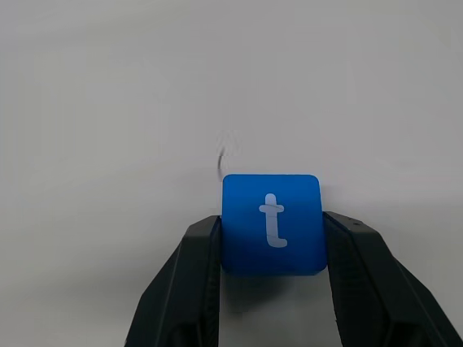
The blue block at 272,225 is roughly 3.0 cm across.
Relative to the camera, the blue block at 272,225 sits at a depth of 9.4 cm.
